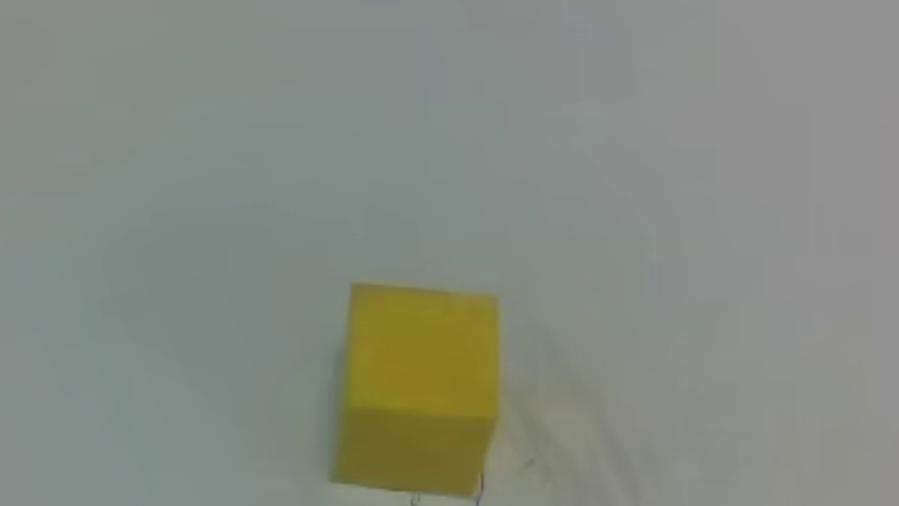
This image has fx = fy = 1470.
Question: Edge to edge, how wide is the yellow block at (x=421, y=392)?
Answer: 38 mm

